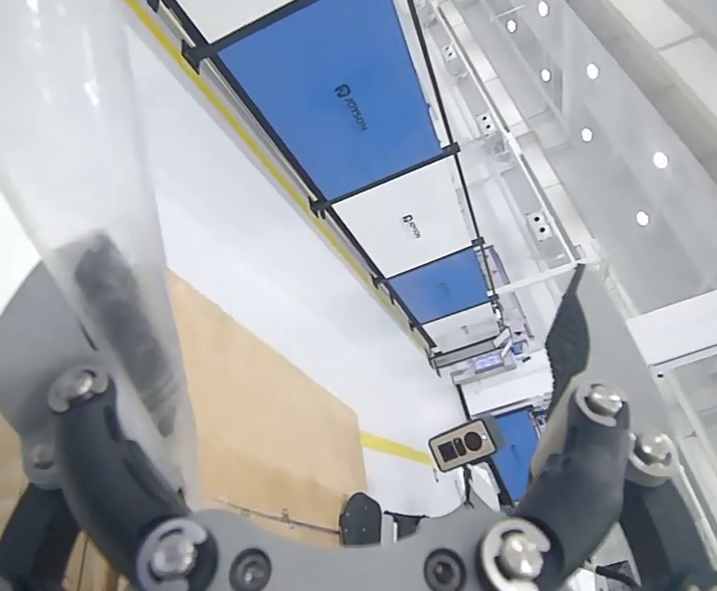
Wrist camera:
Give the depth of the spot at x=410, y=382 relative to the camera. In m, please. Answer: 4.74 metres
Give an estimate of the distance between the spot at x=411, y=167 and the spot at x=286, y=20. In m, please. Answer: 1.47 metres
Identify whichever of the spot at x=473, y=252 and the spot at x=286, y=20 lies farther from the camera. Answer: the spot at x=473, y=252
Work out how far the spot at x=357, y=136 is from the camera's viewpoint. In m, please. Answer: 2.99 metres
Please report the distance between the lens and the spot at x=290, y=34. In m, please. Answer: 2.25 metres
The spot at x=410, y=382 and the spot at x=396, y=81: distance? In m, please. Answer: 3.01 metres
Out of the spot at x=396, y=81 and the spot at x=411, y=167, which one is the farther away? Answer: the spot at x=411, y=167
